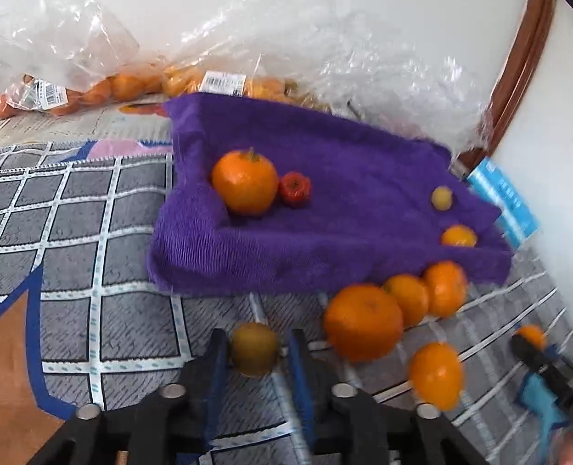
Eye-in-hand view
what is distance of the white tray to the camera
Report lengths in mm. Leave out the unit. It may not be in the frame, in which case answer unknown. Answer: unknown
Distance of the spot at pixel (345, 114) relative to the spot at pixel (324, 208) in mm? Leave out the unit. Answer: 206
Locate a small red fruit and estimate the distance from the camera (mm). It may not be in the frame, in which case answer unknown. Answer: (294, 189), 195 mm
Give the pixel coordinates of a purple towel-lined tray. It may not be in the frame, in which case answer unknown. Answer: (284, 263)
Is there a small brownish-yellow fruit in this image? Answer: yes
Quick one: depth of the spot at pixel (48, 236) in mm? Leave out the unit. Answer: 126
